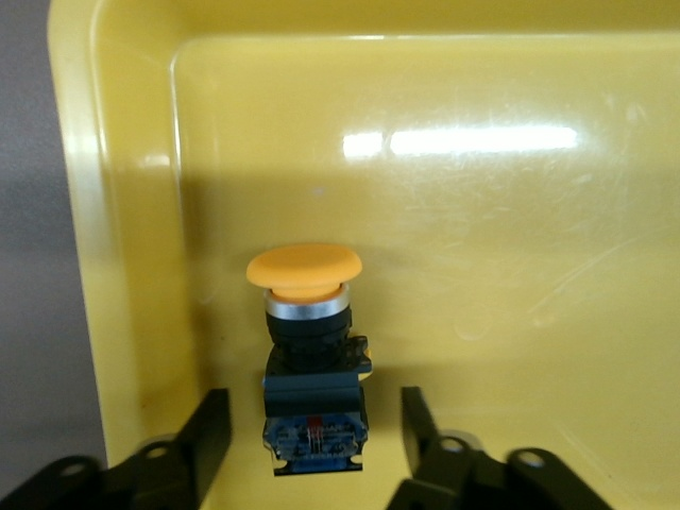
how far sideways is the yellow tray @ column 485, row 146 from the tool tip
1. 6.4 centimetres to the left
2. 6.4 centimetres to the right
2
what sideways move puts the gripper in line with the yellow-orange cap @ column 303, row 273, in cm?
0.2 centimetres to the left
Along the viewing direction, how far away is the yellow-orange cap @ column 303, row 273?
1. 6.2 centimetres
2. 28.9 centimetres
3. 13.4 centimetres
3
Using the camera on my hand, how far up or down is the yellow-orange cap @ column 303, row 273 from where I point?
1. 5.7 centimetres up
2. 5.7 centimetres down
1
